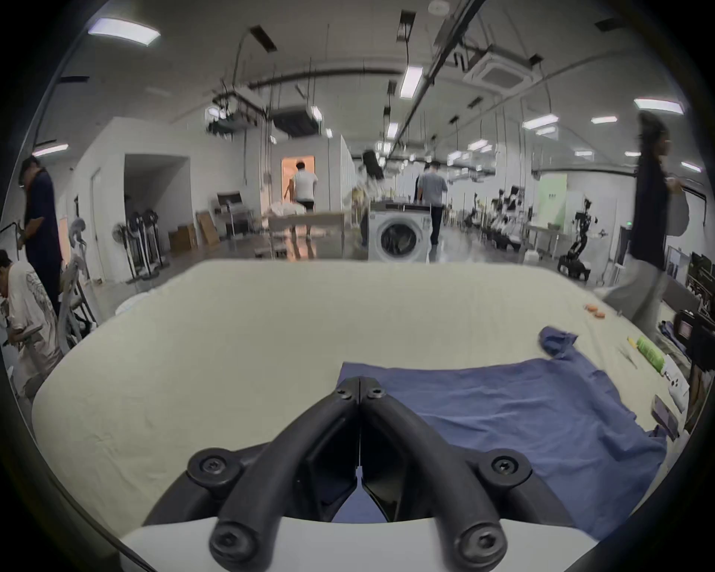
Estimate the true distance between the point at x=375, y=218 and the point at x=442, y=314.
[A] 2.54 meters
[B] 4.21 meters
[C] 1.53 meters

[C]

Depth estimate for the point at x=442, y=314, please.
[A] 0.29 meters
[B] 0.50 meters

[B]

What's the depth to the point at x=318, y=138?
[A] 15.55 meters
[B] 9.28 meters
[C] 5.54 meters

[C]

